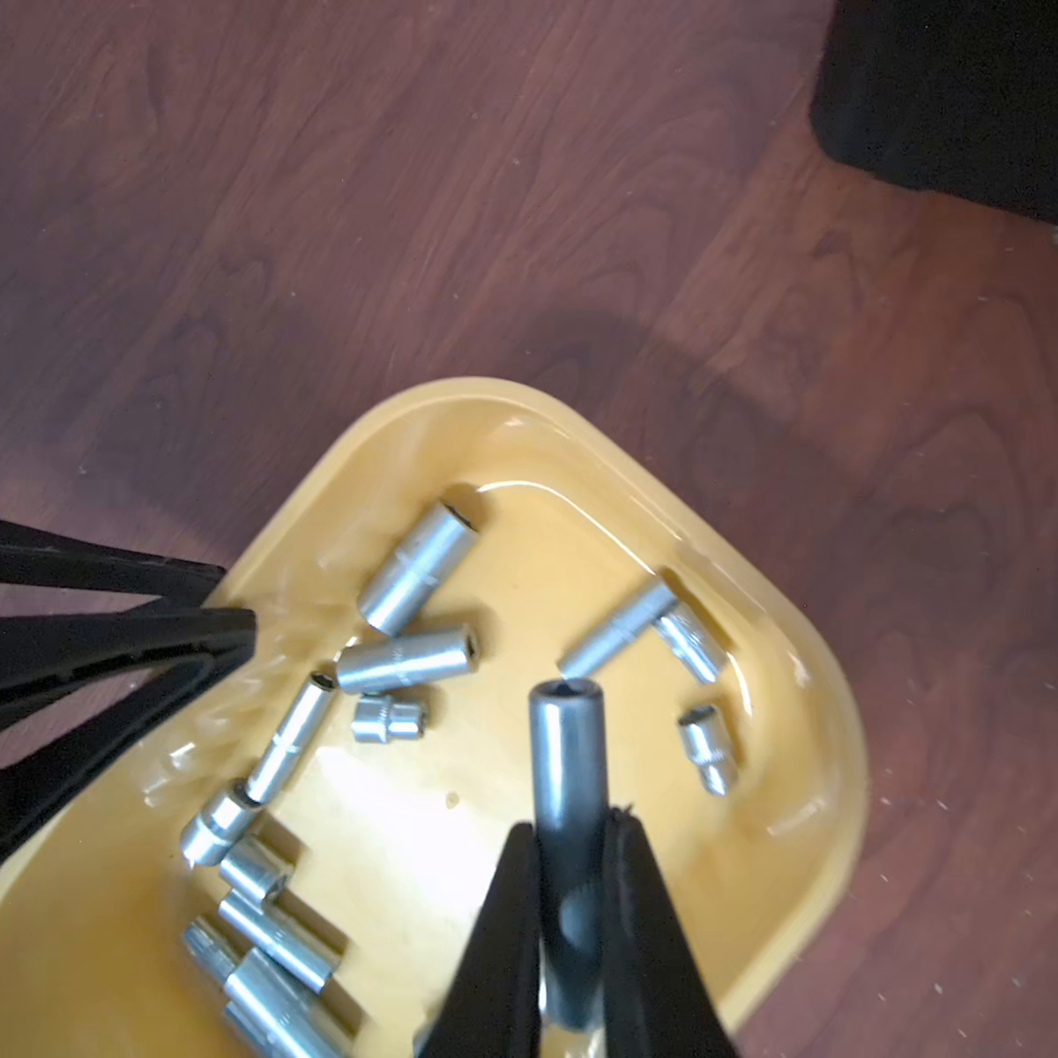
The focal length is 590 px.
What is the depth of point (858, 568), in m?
0.204
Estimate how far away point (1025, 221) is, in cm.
20.4
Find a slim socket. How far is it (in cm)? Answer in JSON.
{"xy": [307, 711], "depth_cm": 21.3}
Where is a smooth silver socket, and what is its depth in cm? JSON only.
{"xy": [443, 538], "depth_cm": 20.5}
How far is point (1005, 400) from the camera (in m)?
0.202
